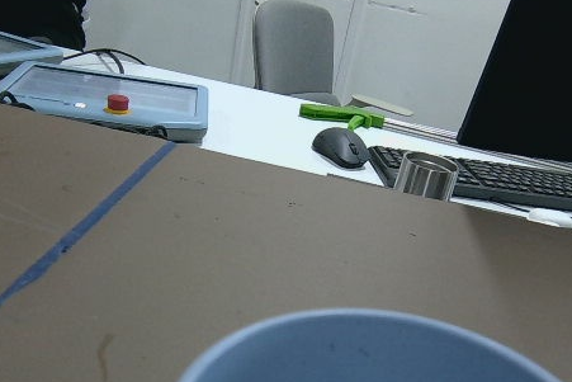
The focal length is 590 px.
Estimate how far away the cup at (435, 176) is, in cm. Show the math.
Actual size: about 5.5 cm
Endpoints: (400, 169), (456, 181)
Apparent size = sqrt((456 - 400)^2 + (181 - 169)^2) = 57 px
Depth = focal length * actual size / apparent size = 590 * 5.5 / 57 = 56.9 cm
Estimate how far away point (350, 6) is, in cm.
223.6
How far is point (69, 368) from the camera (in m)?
0.268
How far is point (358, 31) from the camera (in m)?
2.270
